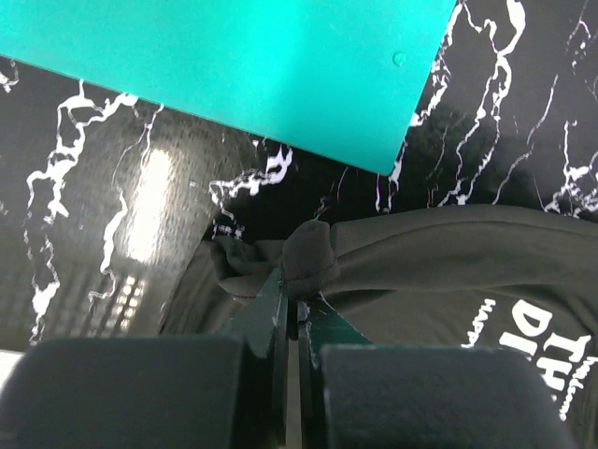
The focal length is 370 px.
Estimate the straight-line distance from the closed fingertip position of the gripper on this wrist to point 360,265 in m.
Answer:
0.136

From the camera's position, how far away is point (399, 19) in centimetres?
23.1

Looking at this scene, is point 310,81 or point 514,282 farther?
point 514,282

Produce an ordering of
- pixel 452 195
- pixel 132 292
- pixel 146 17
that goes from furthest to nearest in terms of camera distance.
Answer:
pixel 452 195 → pixel 132 292 → pixel 146 17

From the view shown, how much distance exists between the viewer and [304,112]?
24.5cm

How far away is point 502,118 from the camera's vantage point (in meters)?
0.283

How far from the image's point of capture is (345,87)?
0.792 ft

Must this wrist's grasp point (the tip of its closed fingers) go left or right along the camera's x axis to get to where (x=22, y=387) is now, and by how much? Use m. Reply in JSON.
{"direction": "left", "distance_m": 0.022}

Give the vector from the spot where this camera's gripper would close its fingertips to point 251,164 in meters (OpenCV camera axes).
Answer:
(-0.033, -0.065, 0.110)

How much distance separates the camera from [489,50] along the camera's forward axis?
26.5 cm

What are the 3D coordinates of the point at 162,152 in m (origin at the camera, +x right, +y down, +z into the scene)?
(-0.094, -0.051, 0.246)

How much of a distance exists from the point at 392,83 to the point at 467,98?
0.072 m

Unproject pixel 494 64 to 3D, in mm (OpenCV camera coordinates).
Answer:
(145, -122, 269)

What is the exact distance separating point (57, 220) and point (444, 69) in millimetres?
293

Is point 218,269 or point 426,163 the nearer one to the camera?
point 218,269

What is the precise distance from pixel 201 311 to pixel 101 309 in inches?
2.92

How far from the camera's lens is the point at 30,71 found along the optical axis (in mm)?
219

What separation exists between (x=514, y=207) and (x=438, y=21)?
0.511 feet

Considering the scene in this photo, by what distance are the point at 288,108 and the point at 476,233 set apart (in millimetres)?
172

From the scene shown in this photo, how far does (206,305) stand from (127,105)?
15.0 centimetres

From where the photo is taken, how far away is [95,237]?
0.255 metres

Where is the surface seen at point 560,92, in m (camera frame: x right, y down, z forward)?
(0.206, -0.107, 0.285)

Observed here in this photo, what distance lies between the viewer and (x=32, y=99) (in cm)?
22.3

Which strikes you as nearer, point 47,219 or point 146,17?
point 146,17

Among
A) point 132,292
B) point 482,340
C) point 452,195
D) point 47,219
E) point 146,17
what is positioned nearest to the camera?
point 146,17

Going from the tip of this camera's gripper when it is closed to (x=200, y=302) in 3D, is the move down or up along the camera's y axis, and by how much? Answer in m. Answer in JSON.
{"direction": "down", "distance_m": 0.037}

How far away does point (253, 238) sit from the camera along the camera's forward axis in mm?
276
